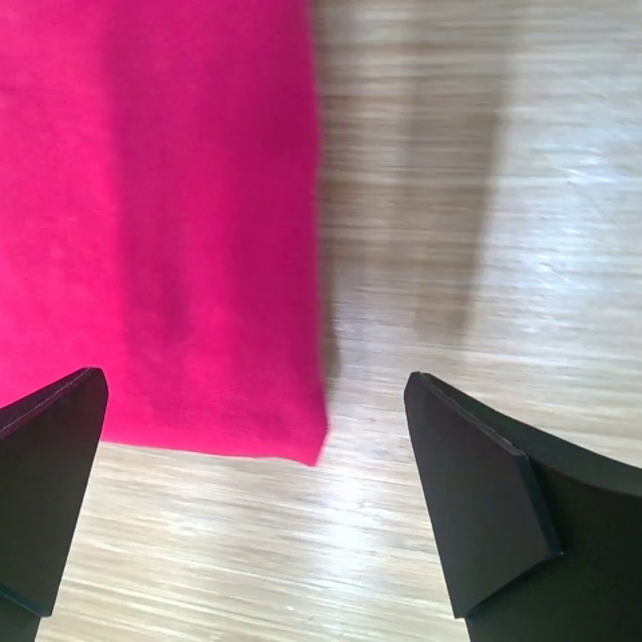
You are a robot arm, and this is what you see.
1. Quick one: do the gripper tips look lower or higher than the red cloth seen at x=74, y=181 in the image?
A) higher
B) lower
B
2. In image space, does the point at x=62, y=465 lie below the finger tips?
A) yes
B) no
A
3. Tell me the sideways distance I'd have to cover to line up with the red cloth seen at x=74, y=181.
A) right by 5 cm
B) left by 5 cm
B
